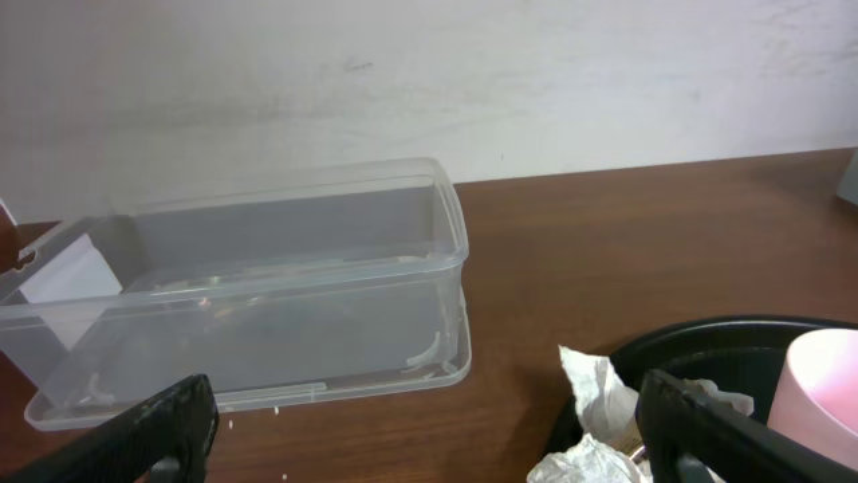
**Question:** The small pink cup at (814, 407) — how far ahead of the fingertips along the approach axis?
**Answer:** 6.2 cm

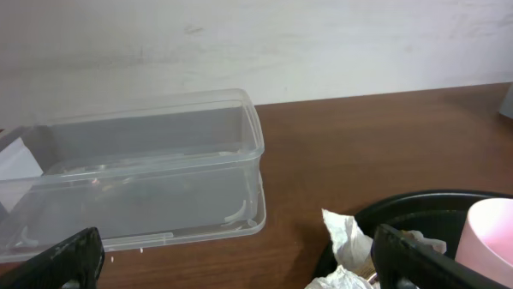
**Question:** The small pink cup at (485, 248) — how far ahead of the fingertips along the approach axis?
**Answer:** 6.2 cm

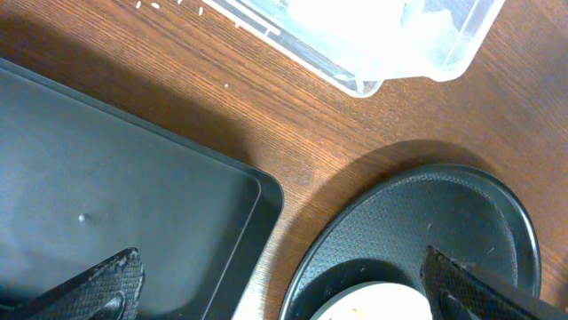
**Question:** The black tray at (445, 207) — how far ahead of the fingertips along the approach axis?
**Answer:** 20.7 cm

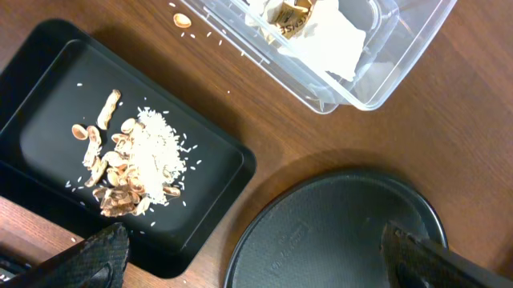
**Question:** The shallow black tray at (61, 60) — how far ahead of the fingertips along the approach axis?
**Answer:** 23.5 cm

